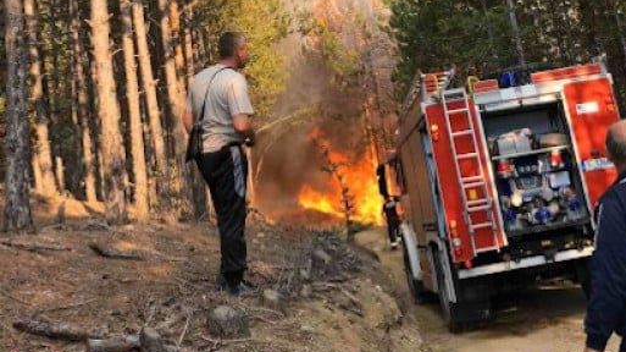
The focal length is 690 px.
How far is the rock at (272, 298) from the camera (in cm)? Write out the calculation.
Endpoints: (271, 288), (271, 309)
Actual span: about 15.7 cm
Apparent span = 309 - 288 = 21 px
Depth = focal length * actual span / apparent span = 690 * 15.7 / 21 = 515.9 cm
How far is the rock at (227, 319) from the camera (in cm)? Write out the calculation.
Endpoints: (206, 321), (248, 321)
Actual span: about 26.6 cm
Apparent span = 248 - 206 = 42 px
Depth = focal length * actual span / apparent span = 690 * 26.6 / 42 = 437.0 cm
